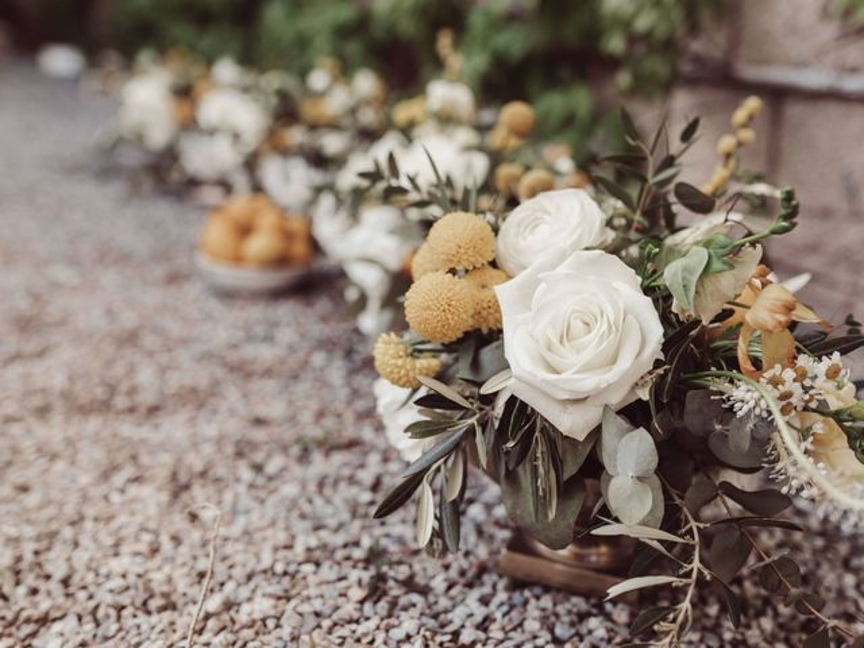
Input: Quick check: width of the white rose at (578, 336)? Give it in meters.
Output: Approx. 0.084 m.
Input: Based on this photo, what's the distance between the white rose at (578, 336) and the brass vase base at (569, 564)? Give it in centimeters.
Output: Approx. 18.8 cm.
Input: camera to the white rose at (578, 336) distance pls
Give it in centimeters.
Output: Approx. 68.4 cm.
